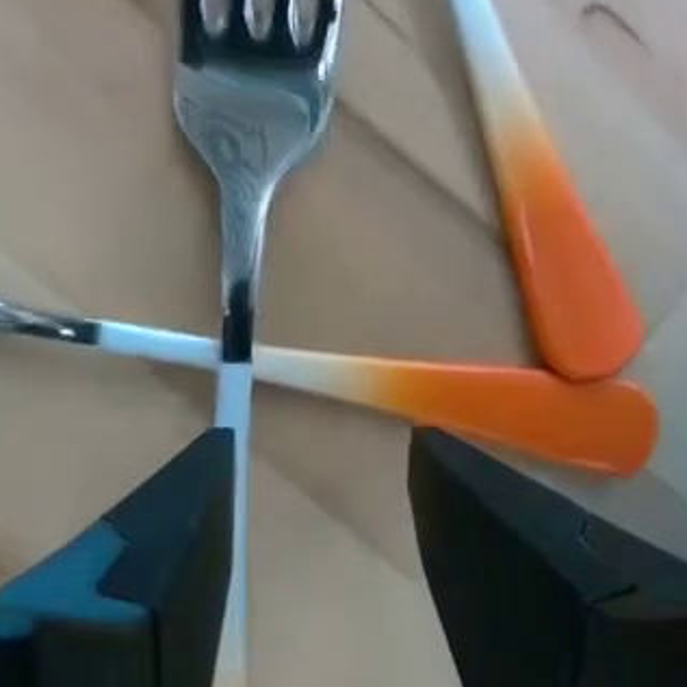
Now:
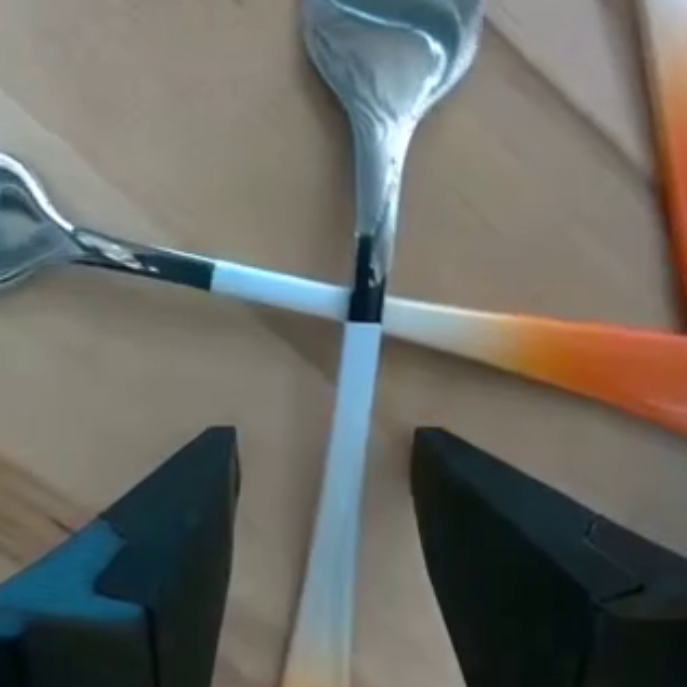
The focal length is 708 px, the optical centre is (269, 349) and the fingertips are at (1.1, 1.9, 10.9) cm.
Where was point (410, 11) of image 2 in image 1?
[270, 90]
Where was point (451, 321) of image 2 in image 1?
[318, 366]
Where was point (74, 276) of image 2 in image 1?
out of view
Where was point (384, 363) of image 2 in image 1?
[256, 406]
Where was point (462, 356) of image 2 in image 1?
[328, 397]
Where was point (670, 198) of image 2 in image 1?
[516, 251]
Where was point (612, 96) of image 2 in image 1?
[453, 161]
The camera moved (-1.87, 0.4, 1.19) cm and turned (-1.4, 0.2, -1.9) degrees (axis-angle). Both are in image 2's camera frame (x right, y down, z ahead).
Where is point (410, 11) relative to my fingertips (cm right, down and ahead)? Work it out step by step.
Match in image 1: (270, 90)
Lens distortion: small
Corrected for the turn = (270, 90) rotated by (1.4, -0.2, 1.9) degrees = (276, 70)
Shift in x = 276 − 410 = -134 px
Pixels from centre = 276 − 269 = 7 px
Depth = (focal length × move right − pixels from centre × move ahead) ÷ shift = (708 × (-1.87) − 7 × 1.19) ÷ (-134) = (-1323.96 − 8.33) ÷ (-134) = -1332.29 ÷ (-134) = 9.9 cm
Right of the camera = (x − centre x) × depth ÷ focal length = (410 − 269) × 9.9 ÷ 708 = 2.0 cm
Down from the camera = (y − centre y) × depth ÷ focal length = (11 − 349) × 9.9 ÷ 708 = -4.7 cm
From the fingertips = (right, down, depth) − fingertips = (2.0, -4.7, 9.9) − (1.1, 1.9, 10.9) = (0.9, -6.6, -1.0) cm
Between the fingers? no
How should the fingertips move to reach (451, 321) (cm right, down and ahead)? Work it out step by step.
Match in image 1: (318, 366)
Lens distortion: small
Corrected for the turn = (318, 366) rotated by (1.4, -0.2, 1.9) degrees = (315, 350)
Shift in x = 315 − 451 = -136 px
Pixels from centre = 315 − 269 = 46 px
Depth = (focal length × move right − pixels from centre × move ahead) ÷ shift = (708 × (-1.87) − 46 × 1.19) ÷ (-136) = (-1323.96 − 54.74) ÷ (-136) = -1378.7 ÷ (-136) = 10.1 cm
Right of the camera = (x − centre x) × depth ÷ focal length = (451 − 269) × 10.1 ÷ 708 = 2.6 cm
Down from the camera = (y − centre y) × depth ÷ focal length = (321 − 349) × 10.1 ÷ 708 = -0.4 cm
From the fingertips = (right, down, depth) − fingertips = (2.6, -0.4, 10.1) − (1.1, 1.9, 10.9) = (1.5, -2.3, -0.8) cm
Between the fingers? no
